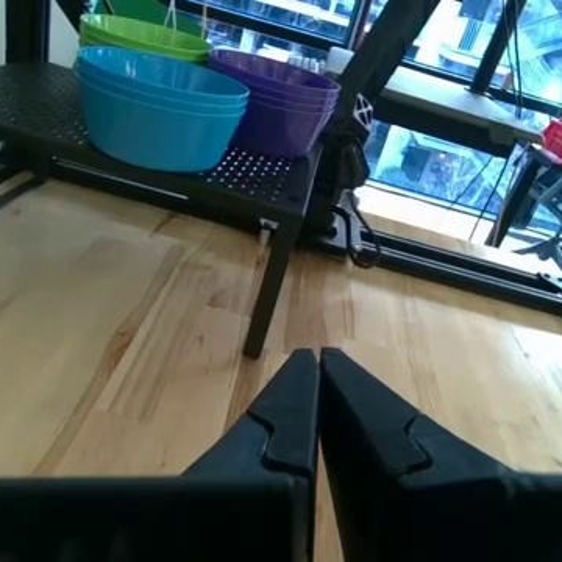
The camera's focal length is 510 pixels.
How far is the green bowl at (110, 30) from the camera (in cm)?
42.2
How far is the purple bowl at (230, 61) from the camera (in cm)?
43.3
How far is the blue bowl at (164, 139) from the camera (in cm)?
34.0
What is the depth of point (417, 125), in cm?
104.4
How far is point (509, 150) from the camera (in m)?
1.029
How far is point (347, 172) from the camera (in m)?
0.581
